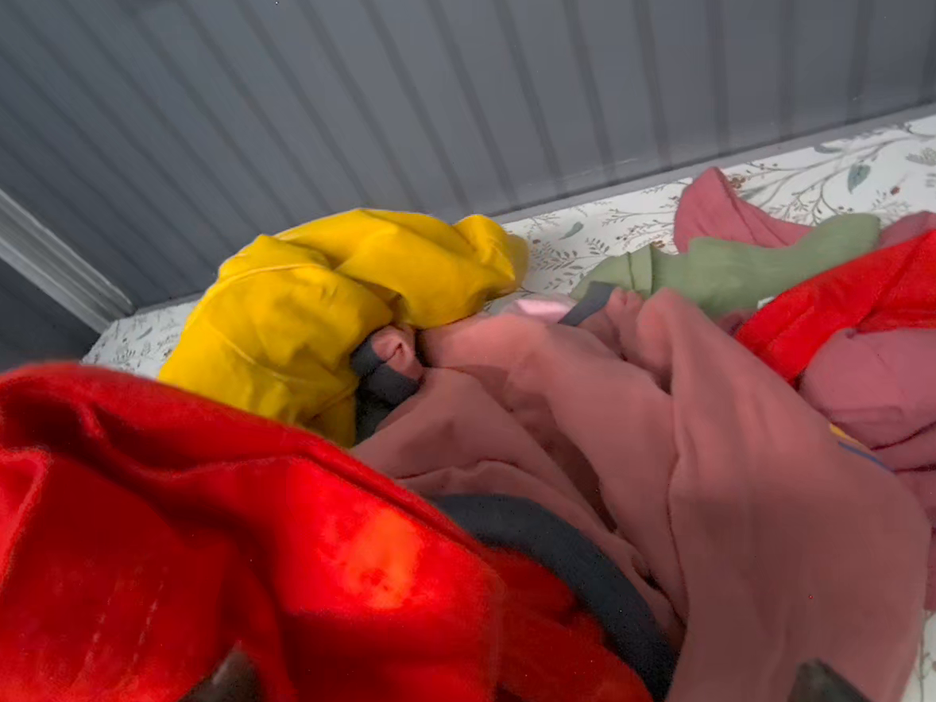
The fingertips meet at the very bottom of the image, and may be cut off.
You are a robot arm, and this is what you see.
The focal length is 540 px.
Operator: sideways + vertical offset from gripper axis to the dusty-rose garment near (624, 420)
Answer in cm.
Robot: 4.7cm right and 3.6cm down
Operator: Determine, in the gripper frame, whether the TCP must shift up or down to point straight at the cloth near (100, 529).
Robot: up
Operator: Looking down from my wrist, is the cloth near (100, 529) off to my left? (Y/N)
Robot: Y
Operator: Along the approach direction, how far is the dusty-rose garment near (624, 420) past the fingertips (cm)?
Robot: ~14.8cm
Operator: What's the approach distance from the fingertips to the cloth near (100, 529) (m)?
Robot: ~0.006m
